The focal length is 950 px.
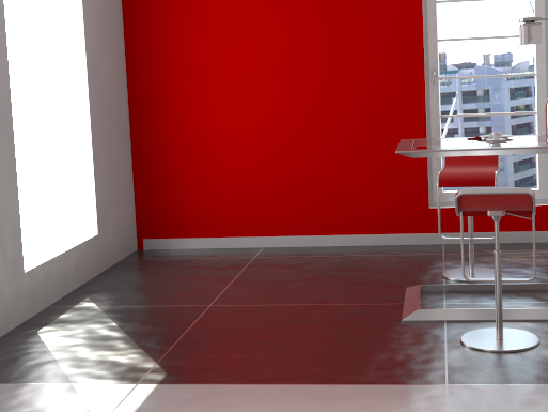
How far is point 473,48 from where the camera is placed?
7.60 metres

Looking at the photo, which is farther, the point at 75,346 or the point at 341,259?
the point at 341,259

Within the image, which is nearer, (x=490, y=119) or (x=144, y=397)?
(x=144, y=397)

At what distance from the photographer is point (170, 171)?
8.06 meters

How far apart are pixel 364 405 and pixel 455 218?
370 cm

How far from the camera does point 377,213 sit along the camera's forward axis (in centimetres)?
782

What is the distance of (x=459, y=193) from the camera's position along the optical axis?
4774 mm

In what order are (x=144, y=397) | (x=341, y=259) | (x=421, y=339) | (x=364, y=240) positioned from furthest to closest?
(x=364, y=240) > (x=341, y=259) > (x=421, y=339) > (x=144, y=397)

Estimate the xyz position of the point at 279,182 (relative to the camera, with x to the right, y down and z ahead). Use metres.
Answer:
(0.05, -0.20, 7.92)

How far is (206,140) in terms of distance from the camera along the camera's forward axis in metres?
7.97

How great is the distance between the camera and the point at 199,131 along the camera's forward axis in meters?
7.97

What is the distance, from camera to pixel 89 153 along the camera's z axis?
23.7 feet

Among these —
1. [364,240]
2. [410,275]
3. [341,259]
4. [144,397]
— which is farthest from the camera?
[364,240]

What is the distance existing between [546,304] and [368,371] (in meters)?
1.60

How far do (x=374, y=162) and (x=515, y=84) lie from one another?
1306 millimetres

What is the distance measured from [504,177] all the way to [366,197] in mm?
1142

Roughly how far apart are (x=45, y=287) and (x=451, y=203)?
11.1 ft

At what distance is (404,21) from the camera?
7.54 m

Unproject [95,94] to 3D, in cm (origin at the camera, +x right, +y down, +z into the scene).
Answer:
(-137, -85, 729)

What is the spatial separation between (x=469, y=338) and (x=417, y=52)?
10.3 ft

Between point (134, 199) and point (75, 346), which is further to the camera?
point (134, 199)

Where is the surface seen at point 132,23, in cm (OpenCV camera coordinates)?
(-118, -153, 792)

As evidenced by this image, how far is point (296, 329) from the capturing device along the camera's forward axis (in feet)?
18.1
